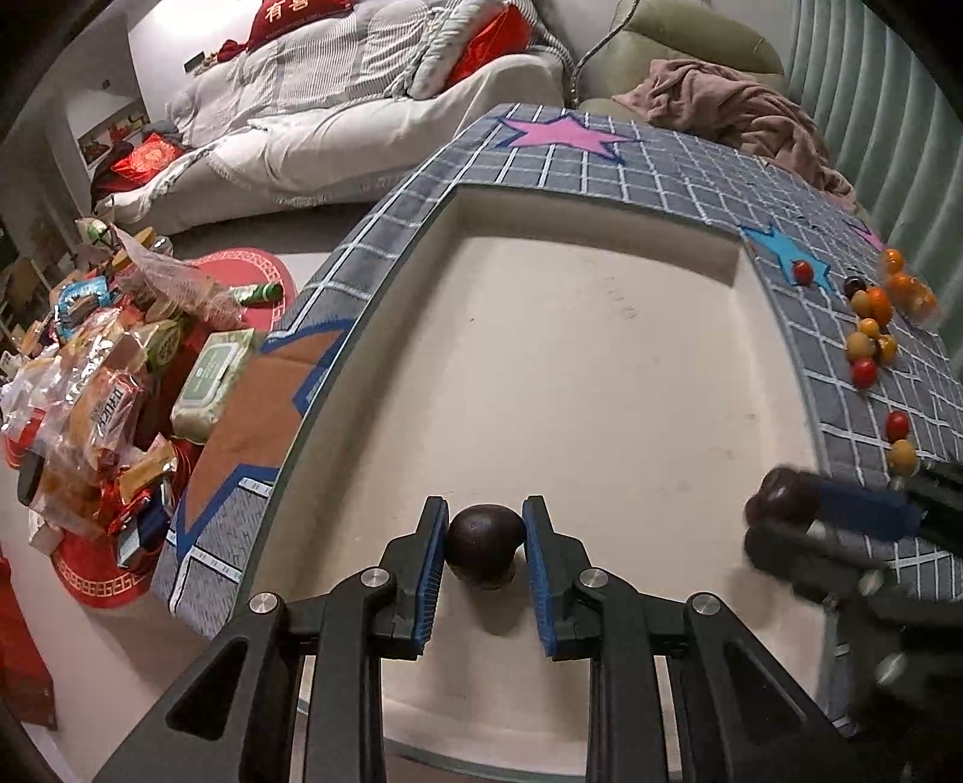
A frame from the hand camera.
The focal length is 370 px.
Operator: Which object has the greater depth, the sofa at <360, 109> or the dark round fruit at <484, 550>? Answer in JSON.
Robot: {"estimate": "sofa"}
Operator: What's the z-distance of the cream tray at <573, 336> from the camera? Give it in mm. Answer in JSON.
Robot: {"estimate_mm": 182}
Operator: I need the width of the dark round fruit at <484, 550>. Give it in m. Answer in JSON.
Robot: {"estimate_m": 0.021}
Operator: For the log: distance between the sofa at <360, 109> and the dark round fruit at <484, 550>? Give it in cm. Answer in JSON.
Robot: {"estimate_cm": 130.5}
